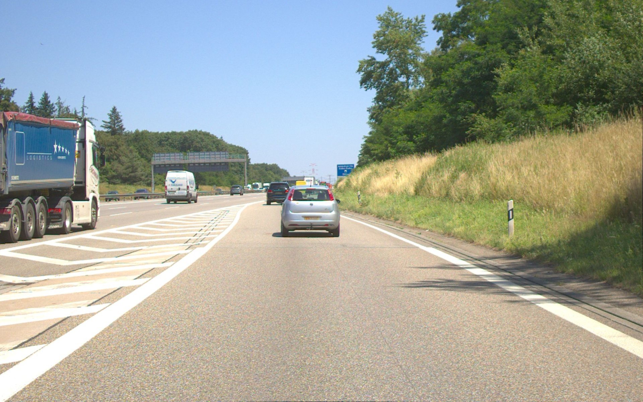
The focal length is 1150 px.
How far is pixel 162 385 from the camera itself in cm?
878

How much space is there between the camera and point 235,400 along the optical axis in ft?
26.9

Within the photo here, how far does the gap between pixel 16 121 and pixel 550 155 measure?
16652mm

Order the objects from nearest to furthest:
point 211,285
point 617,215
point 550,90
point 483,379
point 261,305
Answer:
1. point 483,379
2. point 261,305
3. point 211,285
4. point 617,215
5. point 550,90

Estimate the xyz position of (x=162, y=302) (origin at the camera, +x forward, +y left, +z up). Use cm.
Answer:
(1495, 204, -137)

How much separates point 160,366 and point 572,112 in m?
47.1

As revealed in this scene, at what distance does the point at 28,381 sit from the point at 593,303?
27.4ft

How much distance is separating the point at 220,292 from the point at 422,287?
3.00 meters

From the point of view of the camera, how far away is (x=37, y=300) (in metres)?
15.1

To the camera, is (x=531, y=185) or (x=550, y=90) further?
(x=550, y=90)

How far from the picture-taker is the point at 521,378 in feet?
29.7

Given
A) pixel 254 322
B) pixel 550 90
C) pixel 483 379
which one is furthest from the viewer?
pixel 550 90

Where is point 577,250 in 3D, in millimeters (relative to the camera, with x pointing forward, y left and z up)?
(21142, -4757, -970)

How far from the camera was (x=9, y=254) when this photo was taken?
2508cm

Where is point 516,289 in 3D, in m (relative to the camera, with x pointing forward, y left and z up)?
(16.84, -2.89, -1.35)

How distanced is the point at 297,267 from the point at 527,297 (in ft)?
20.5

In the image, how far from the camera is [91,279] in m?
18.7

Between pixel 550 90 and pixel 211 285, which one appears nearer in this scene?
pixel 211 285

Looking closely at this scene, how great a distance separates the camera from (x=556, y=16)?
196 ft

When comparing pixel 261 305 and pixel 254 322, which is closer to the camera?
pixel 254 322

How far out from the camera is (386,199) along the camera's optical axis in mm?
61668

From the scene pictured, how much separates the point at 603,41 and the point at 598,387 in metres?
49.1

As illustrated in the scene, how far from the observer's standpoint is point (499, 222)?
99.5 feet
